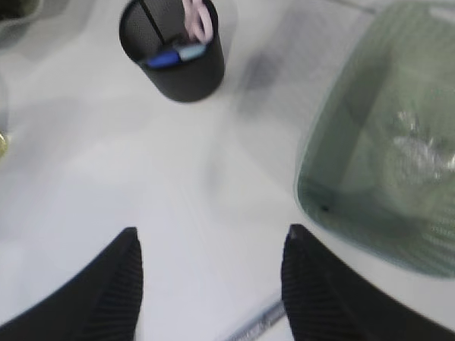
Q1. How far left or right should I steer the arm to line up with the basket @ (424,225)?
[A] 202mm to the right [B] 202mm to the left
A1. A

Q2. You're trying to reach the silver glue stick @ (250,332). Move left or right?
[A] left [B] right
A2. B

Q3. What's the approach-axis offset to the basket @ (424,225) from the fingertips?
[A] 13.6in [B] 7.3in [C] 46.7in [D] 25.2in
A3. B

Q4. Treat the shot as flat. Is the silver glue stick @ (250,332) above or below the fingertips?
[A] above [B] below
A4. B

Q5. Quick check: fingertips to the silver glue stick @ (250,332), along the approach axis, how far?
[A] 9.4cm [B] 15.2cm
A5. B

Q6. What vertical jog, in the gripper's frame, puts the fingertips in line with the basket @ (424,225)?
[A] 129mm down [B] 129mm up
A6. A

